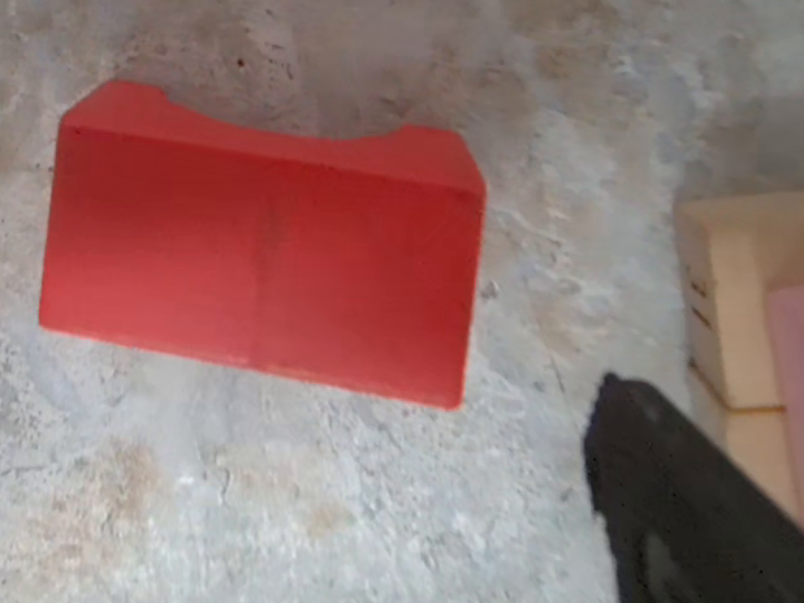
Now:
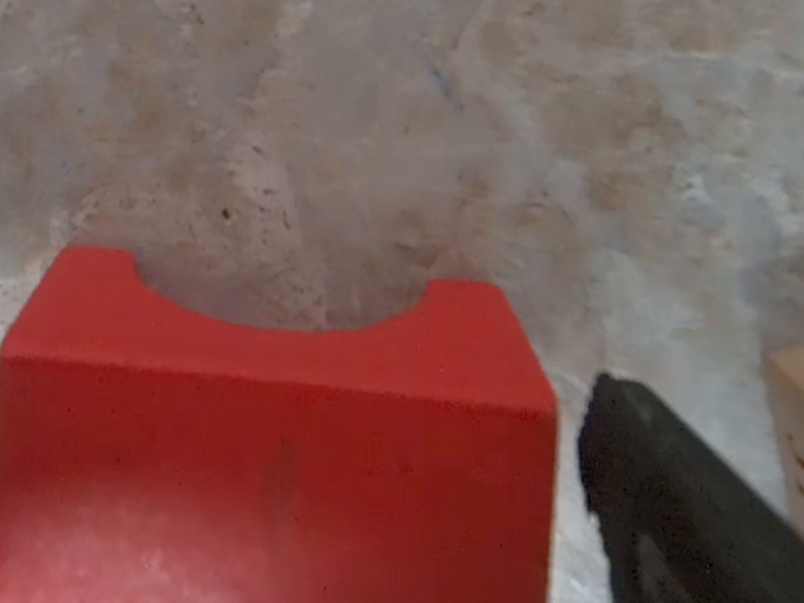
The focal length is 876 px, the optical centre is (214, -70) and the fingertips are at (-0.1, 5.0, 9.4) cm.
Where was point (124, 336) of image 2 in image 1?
[153, 121]
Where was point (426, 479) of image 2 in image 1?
[385, 243]
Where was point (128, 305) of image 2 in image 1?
[157, 107]
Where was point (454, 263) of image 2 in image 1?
[424, 114]
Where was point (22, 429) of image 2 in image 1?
[69, 188]
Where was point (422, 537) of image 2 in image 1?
[377, 289]
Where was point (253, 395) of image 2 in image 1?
[251, 173]
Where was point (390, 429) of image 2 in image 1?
[357, 205]
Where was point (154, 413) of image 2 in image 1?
[173, 183]
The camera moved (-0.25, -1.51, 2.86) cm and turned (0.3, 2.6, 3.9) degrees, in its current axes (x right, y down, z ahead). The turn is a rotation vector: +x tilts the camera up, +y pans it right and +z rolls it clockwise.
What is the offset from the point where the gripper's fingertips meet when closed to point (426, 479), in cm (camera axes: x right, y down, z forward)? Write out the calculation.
In image 1: (385, 243)
Lens distortion: small
With the camera's turn undone = (385, 243) rotated by (-0.3, -2.6, -3.9) degrees = (365, 235)
Shift in y = 235 - 479 = -244 px
Pixels from centre = 235 - (-70) = 305 px
Depth = (focal length * move down - pixels from centre * move ahead) / shift = (876 * (-1.51) - 305 * 2.86) / (-244) = (-1322.76 - 872.3) / (-244) = -2195.06 / (-244) = 9.0 cm
Right of the camera: about 2.2 cm
Down from the camera: about 5.2 cm
From the fingertips = (right, down, depth) - fingertips = (2.2, 5.2, 9.0) - (-0.1, 5.0, 9.4) = (2.3, 0.2, -0.4) cm
Between the fingers? maybe
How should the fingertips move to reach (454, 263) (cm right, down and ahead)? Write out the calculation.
In image 1: (424, 114)
Lens distortion: small
With the camera's turn undone = (424, 114) rotated by (-0.3, -2.6, -3.9) degrees = (395, 104)
Shift in y = 104 - 263 = -159 px
Pixels from centre = 104 - (-70) = 174 px
Depth = (focal length * move down - pixels from centre * move ahead) / shift = (876 * (-1.51) - 174 * 2.86) / (-159) = (-1322.76 - 497.64) / (-159) = -1820.4 / (-159) = 11.4 cm
Right of the camera: about 3.1 cm
Down from the camera: about 4.0 cm
From the fingertips = (right, down, depth) - fingertips = (3.1, 4.0, 11.4) - (-0.1, 5.0, 9.4) = (3.2, -1.0, 2.0) cm
Between the fingers? no
